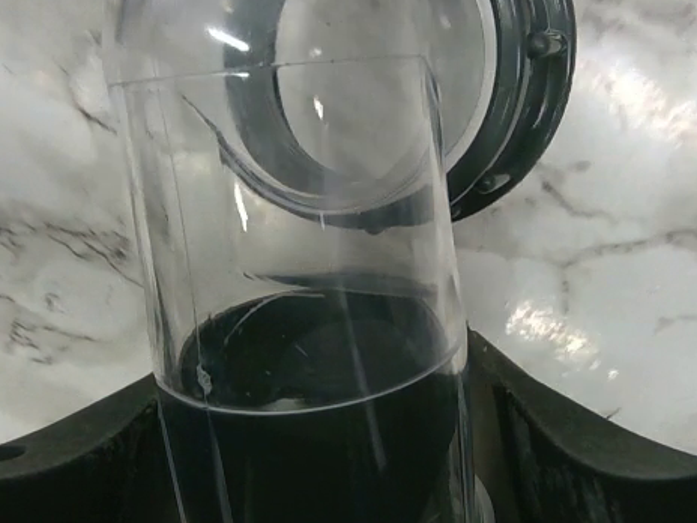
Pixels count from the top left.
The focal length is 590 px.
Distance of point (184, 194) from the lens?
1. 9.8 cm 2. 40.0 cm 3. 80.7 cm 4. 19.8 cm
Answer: 1
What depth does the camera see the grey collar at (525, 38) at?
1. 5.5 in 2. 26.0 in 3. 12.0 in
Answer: 1
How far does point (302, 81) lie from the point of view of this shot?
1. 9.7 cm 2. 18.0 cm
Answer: 1
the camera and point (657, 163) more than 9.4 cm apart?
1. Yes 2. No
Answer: 1
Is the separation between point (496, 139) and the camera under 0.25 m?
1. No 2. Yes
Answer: 2
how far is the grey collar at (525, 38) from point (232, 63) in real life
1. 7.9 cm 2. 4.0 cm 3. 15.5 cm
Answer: 1
